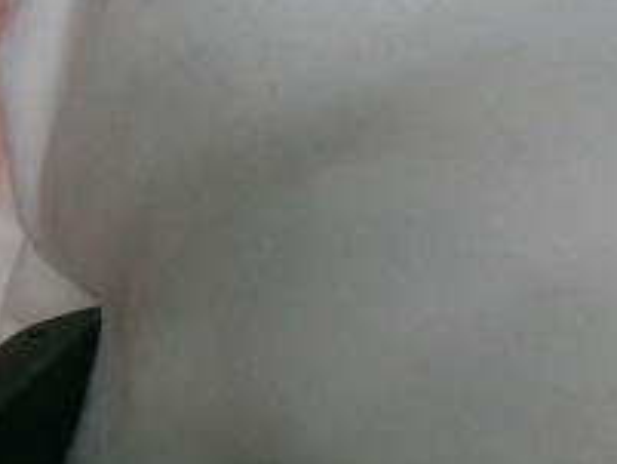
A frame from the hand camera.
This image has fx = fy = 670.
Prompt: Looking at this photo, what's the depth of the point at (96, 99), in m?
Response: 0.069m

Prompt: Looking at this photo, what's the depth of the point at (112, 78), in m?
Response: 0.067m

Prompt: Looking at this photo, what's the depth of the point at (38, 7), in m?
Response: 0.086m

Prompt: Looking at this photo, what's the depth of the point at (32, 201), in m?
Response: 0.087m

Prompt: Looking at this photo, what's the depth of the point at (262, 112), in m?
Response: 0.055m

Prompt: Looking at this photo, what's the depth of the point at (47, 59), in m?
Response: 0.085m

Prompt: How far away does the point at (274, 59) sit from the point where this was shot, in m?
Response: 0.055m

